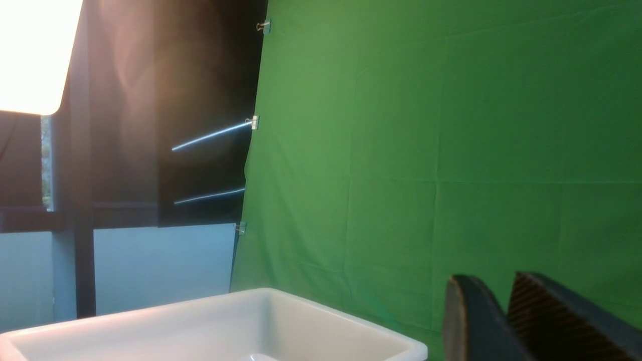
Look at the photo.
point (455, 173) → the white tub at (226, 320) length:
51.4 cm
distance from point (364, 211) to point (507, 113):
30.7 cm
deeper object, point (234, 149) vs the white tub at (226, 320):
point (234, 149)
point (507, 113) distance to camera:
68.7 cm
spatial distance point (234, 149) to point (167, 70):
24.0 cm
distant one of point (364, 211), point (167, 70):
point (167, 70)
